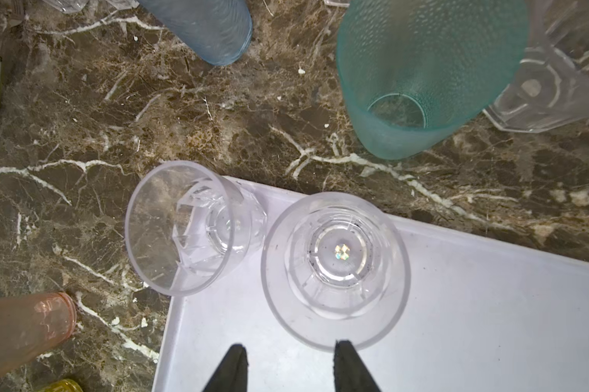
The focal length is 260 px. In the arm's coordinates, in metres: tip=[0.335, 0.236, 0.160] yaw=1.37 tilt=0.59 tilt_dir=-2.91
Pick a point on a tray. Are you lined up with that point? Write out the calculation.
Tray: pixel (521, 349)
Spot straight below the gripper: (331, 279)
Error right in the picture ≈ 0.142 m
Error up in the picture ≈ -0.044 m
Picture right, in the arm's axes = (cos(yaw), sin(yaw)) = (cos(1.37), sin(1.37)) = (0.199, 0.980)
Picture up, in the arm's axes = (-sin(yaw), cos(yaw)) = (-0.980, 0.199)
Move = error right × picture right + error up × picture up = 0.142 × (0.199, 0.980) + (-0.044) × (-0.980, 0.199) = (0.071, 0.130) m
Target = tip + move = (0.335, 0.236) + (0.071, 0.130) = (0.406, 0.366) m
Length of the move = √(0.071² + 0.130²) = 0.148 m
Lined up (within 0.02 m)? 0.148 ≥ 0.02, so no
